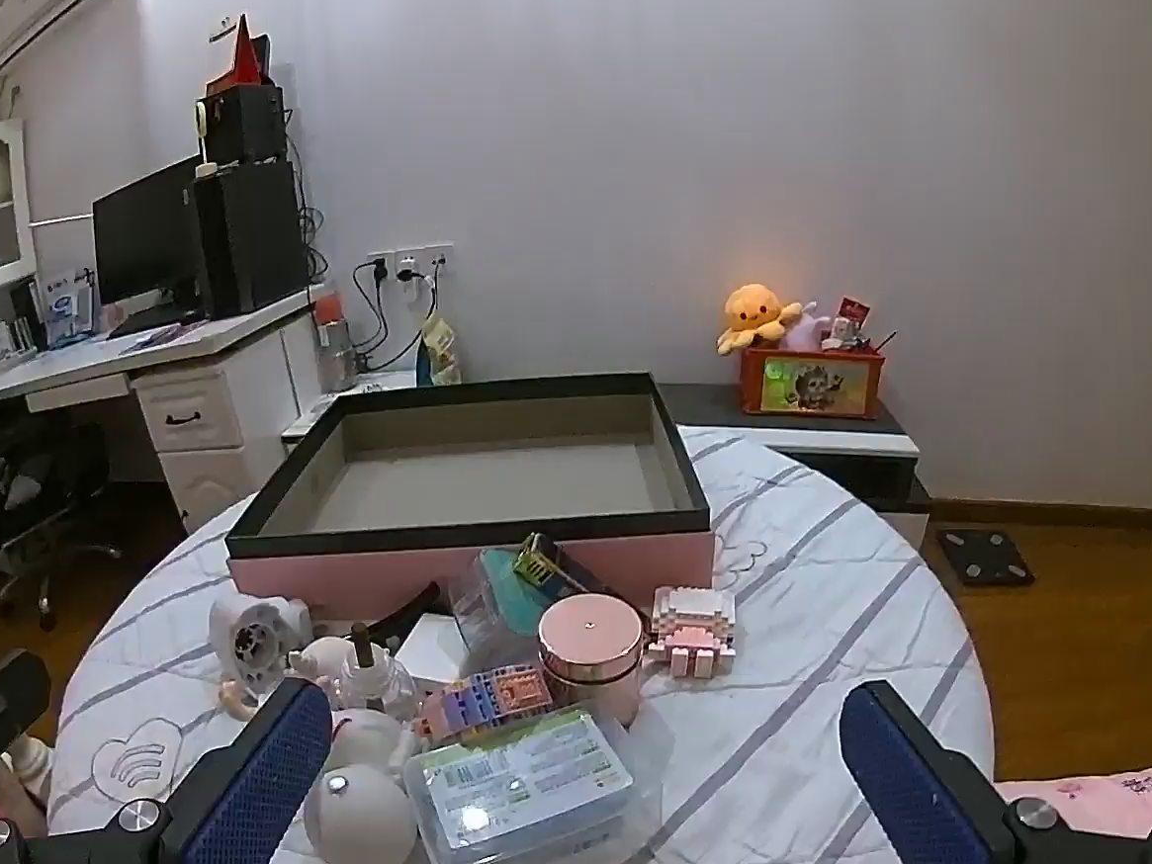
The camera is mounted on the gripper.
- the pink round jar grip opening: 42 mm
- foreground pick, the pink round jar vs the red box at (782, 382): the pink round jar
